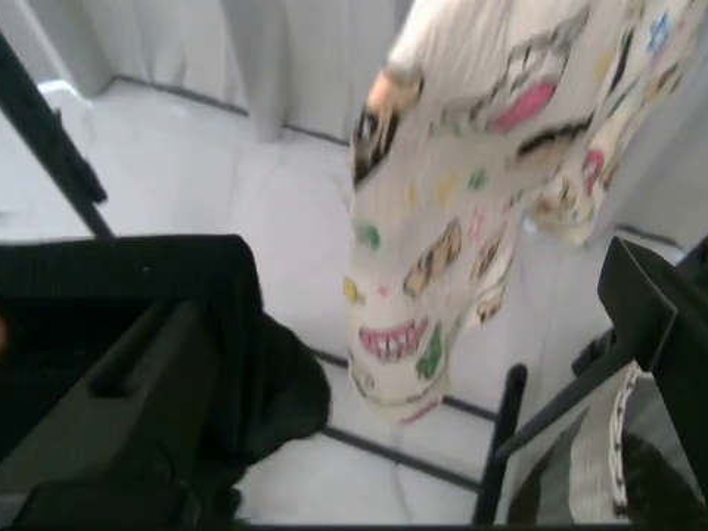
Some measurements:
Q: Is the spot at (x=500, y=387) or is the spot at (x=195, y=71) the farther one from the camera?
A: Between the spot at (x=195, y=71) and the spot at (x=500, y=387), the one that lies farther from the camera is the spot at (x=195, y=71).
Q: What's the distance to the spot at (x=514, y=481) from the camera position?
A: Measured from the camera, the spot at (x=514, y=481) is 89.9 cm away.
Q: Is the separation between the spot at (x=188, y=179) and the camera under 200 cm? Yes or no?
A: yes
